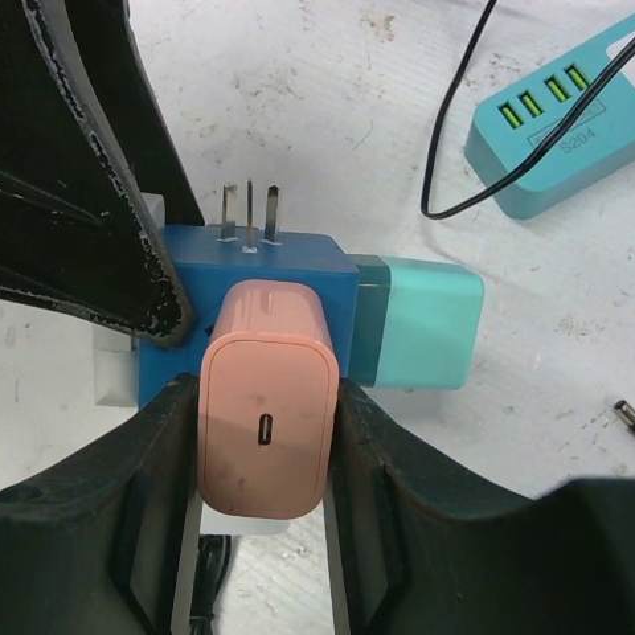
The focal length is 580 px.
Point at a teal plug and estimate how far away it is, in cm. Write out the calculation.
Location: (420, 298)
Edges: (412, 388), (418, 261)
Apparent span = √((418 − 412)² + (388 − 261)²) = 127 px
Actual span ≈ 4.1 cm
Distance = focal length × actual span ÷ apparent span = 580 × 4.1 ÷ 127 = 18.7 cm
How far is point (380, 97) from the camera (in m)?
0.290
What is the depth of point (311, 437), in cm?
11.5
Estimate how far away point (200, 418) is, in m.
0.115
